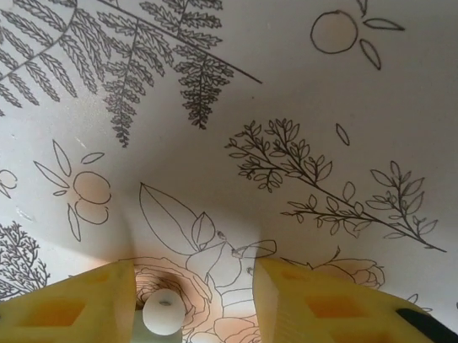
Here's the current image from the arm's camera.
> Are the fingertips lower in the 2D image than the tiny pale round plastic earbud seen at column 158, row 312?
No.
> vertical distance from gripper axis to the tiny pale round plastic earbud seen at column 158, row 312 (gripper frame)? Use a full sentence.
The TCP, moving up or down in the tool frame to center on the tiny pale round plastic earbud seen at column 158, row 312, needs to go 0.016 m down.
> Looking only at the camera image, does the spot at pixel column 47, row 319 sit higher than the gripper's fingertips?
No.
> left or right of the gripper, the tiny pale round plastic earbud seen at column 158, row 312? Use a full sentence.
To center on the tiny pale round plastic earbud seen at column 158, row 312, the arm must translate left.
